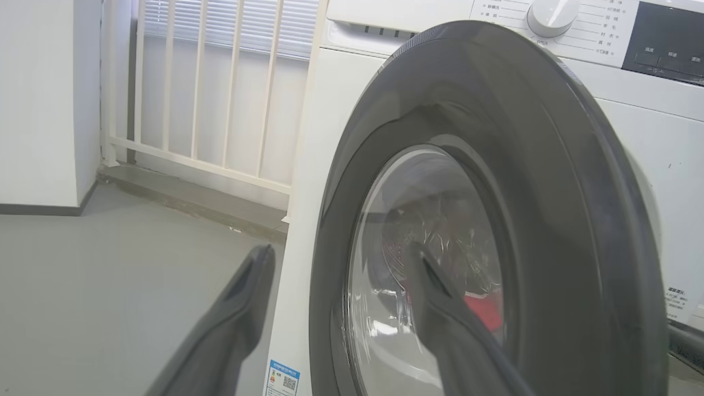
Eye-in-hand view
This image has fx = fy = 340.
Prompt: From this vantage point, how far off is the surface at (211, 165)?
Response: 5.1 ft

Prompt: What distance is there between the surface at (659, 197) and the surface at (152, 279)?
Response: 4.0 ft

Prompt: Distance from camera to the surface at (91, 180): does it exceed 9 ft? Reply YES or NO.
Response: NO

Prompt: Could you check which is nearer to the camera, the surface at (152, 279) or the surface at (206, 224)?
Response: The surface at (152, 279)

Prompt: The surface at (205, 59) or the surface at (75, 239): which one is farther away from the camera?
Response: The surface at (205, 59)

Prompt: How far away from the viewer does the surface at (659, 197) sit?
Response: 1.3 ft

